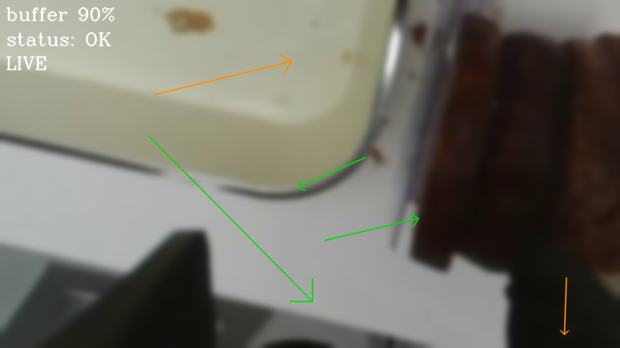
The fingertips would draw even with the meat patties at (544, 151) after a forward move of 2.7 cm.
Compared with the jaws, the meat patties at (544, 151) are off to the right.
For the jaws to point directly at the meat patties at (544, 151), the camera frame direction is up.
